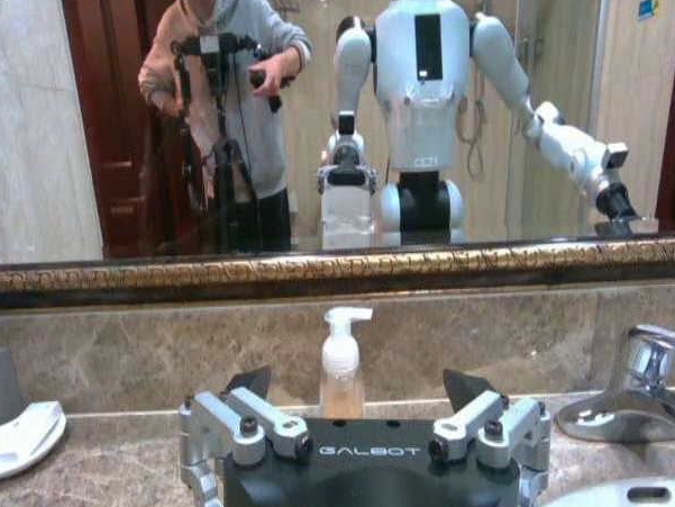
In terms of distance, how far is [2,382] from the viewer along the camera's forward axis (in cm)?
41.3

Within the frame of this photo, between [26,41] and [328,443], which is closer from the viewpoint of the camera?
[328,443]

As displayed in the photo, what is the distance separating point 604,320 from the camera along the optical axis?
0.398 meters

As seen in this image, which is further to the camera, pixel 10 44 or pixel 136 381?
pixel 10 44

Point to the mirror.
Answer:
(109,119)

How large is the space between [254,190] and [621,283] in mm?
1024

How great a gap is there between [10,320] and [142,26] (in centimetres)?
118.6

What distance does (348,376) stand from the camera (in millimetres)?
322

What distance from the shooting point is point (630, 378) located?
0.340 meters

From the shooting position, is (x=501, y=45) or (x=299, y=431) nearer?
(x=299, y=431)

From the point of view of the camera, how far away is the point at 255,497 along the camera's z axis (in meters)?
0.096

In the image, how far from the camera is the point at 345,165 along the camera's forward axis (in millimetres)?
669

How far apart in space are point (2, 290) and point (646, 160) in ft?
6.149

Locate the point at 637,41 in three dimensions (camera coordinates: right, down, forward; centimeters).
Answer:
(118.4, -62.8, 142.0)

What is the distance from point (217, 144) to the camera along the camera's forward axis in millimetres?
1165

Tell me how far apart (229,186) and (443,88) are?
71.2 centimetres

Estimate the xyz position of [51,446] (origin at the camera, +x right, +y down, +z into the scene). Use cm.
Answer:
(-30.1, 15.2, 37.9)

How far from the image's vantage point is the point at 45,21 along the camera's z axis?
0.759 meters
